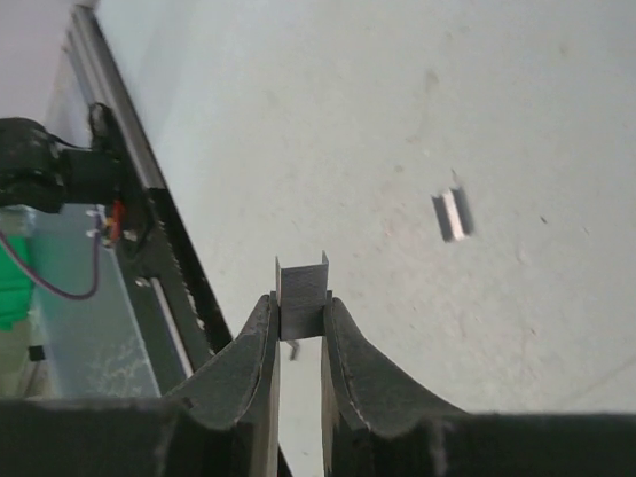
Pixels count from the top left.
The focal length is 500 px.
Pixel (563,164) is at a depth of 22.7 cm.
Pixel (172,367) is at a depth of 50.2 cm.
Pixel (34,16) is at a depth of 69.8 cm.
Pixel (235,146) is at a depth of 41.8 cm.
